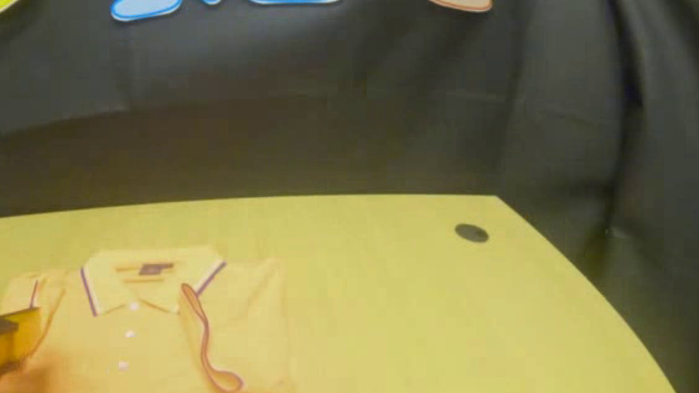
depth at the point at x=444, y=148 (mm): 687
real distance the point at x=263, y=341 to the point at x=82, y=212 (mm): 424
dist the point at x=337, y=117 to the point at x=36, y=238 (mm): 505
